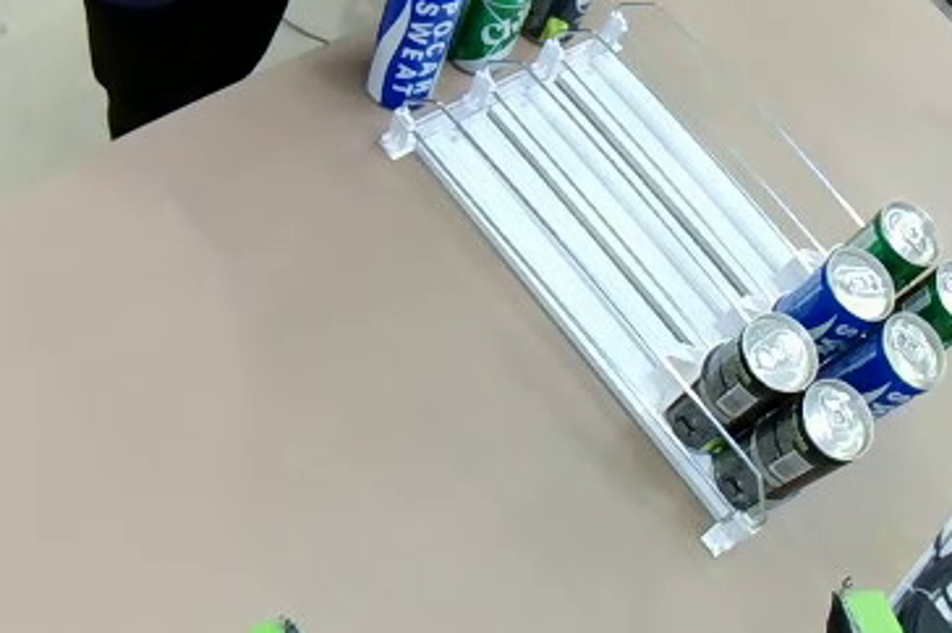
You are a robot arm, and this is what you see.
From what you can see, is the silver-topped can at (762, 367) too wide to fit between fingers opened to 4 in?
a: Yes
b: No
b
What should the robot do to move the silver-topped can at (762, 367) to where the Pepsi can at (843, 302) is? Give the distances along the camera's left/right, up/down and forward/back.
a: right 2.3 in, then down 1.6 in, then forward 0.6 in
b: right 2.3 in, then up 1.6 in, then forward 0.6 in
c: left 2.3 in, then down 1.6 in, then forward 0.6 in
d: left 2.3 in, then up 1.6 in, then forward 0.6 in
b
